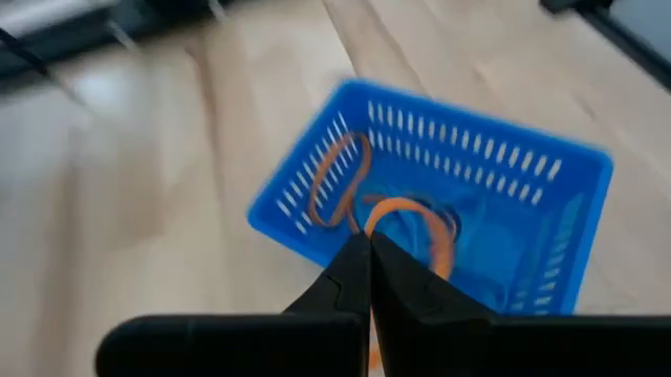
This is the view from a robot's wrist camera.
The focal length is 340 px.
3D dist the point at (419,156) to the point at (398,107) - 3.9 cm
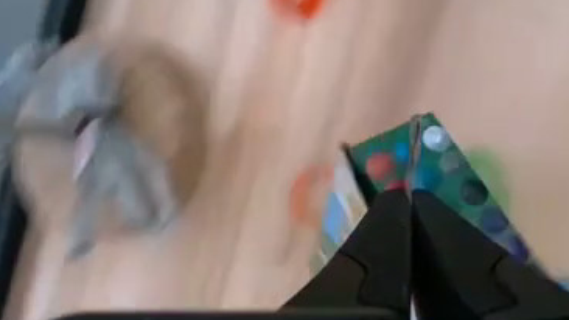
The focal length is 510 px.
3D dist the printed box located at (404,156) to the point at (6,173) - 38.7 cm
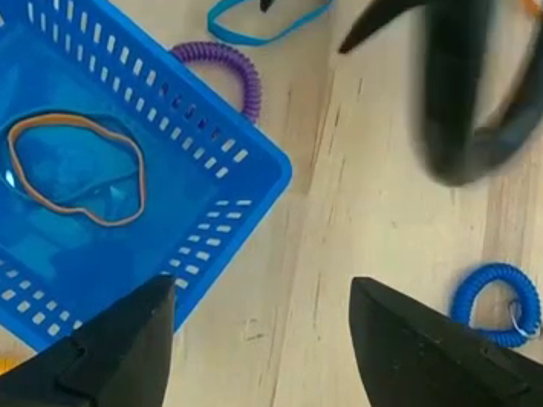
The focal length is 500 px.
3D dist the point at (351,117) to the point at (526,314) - 14.9 cm
